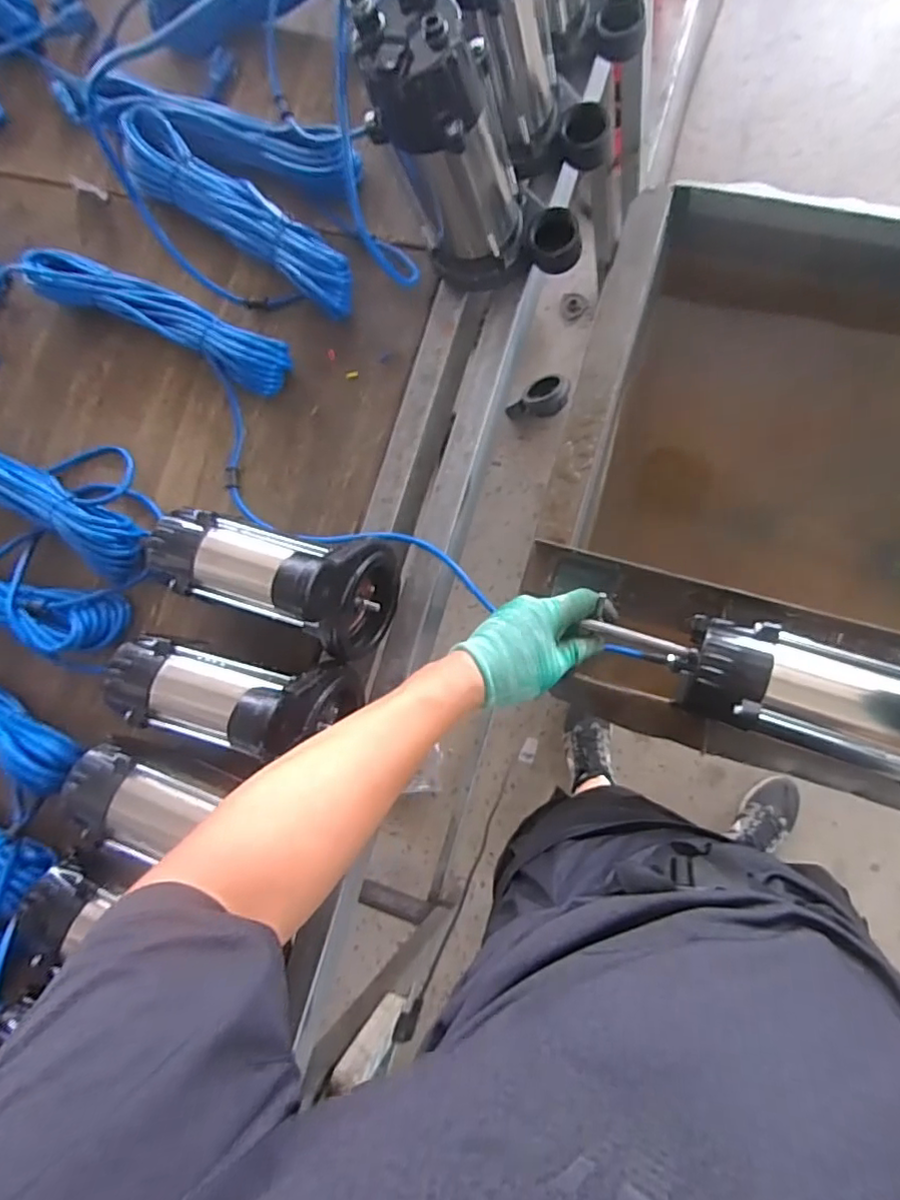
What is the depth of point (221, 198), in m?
0.649
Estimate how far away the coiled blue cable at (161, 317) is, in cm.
67.3
